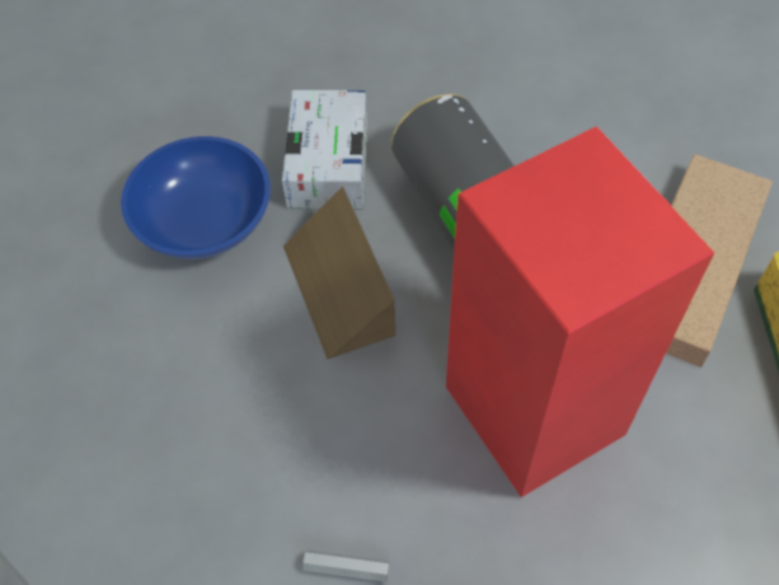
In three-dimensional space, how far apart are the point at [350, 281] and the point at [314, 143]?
9.4 cm.
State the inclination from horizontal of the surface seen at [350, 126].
0 degrees.
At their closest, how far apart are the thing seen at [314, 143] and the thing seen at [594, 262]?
12.2 cm.
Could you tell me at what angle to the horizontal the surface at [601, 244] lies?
0 degrees.
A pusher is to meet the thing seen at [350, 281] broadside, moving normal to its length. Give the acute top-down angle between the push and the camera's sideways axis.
19 degrees.
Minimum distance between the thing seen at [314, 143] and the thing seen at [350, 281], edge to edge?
1.1 cm.
